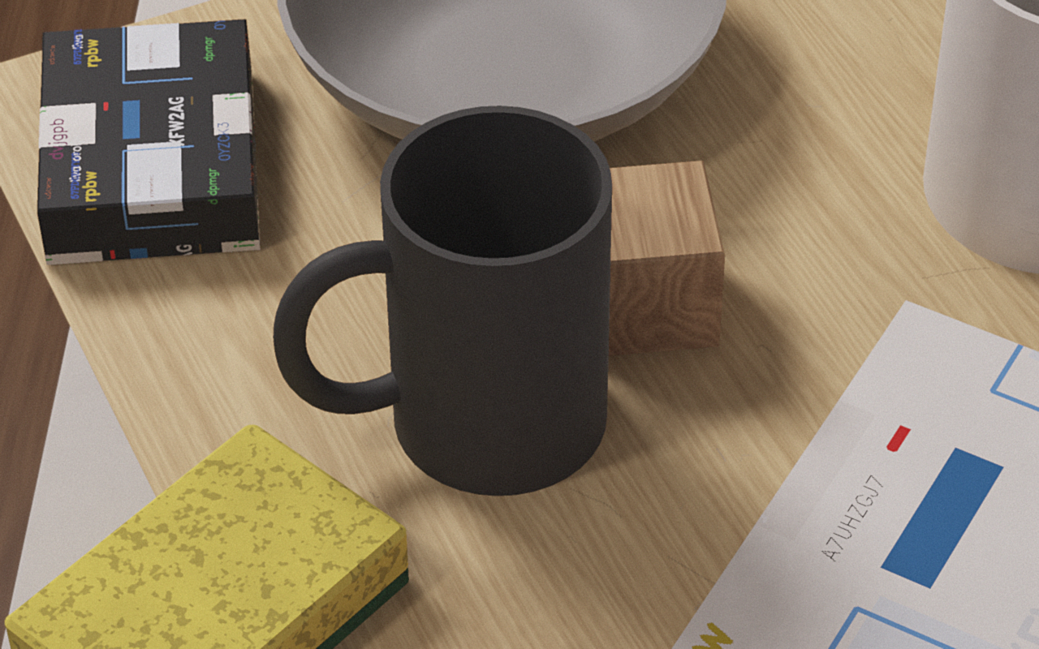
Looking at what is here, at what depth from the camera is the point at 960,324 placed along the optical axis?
3.053 feet

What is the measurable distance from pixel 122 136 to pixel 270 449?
0.152 metres

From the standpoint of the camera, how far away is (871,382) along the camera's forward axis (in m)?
0.913

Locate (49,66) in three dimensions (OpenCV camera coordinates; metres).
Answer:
(-0.163, -0.090, 0.983)

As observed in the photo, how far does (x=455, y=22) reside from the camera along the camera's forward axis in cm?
103.2

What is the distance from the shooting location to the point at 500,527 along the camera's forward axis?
34.36 inches

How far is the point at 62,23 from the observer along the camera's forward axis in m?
2.050

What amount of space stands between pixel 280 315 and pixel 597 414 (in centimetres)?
10.9

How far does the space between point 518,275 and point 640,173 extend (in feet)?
0.390

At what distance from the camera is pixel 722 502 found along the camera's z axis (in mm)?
879

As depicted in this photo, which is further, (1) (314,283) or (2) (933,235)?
(2) (933,235)

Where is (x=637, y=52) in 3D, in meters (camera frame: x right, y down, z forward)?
(0.042, -0.098, 1.015)

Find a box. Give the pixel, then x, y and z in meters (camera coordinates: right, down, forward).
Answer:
[147,142], at (-0.126, -0.062, 0.956)

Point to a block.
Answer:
(664, 260)

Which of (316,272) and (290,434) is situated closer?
(316,272)

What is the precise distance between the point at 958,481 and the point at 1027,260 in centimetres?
9.8

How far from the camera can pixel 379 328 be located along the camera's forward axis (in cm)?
93.2

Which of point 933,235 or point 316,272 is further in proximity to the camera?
point 933,235

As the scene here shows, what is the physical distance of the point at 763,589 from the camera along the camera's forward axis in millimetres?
855
